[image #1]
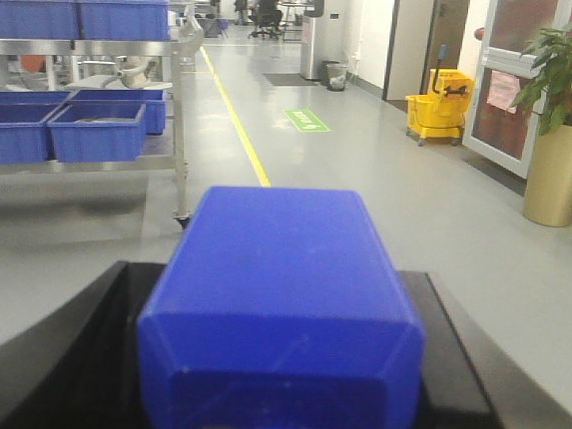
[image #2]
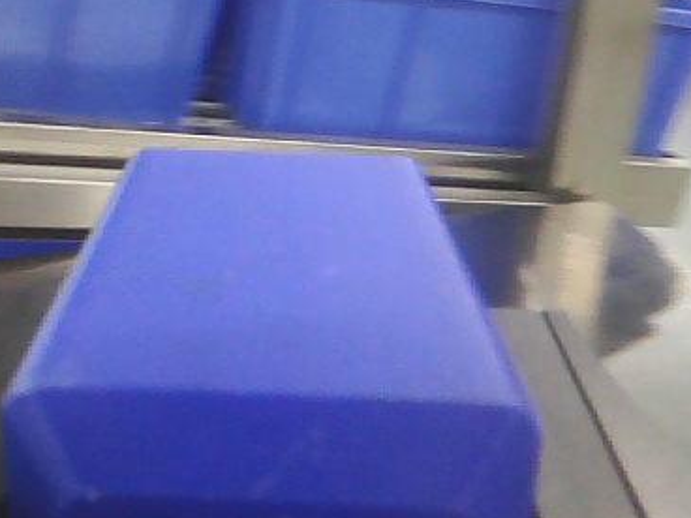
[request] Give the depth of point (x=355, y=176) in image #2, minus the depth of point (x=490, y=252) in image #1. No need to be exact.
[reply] -215 centimetres
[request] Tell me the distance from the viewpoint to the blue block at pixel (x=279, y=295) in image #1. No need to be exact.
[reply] ~8 centimetres
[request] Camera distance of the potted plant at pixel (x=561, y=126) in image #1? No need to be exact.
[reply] ~230 centimetres
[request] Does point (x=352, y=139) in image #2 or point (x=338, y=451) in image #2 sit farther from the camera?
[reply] point (x=352, y=139) in image #2
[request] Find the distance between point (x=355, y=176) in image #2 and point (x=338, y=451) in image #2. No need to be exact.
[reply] ~5 centimetres
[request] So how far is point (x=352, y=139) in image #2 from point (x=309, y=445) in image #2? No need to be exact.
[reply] ~75 centimetres
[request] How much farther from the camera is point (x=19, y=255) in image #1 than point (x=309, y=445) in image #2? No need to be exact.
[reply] 201 centimetres
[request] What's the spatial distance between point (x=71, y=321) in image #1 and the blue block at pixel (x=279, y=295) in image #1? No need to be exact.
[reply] ~4 centimetres
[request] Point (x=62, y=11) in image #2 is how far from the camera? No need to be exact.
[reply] ~72 centimetres
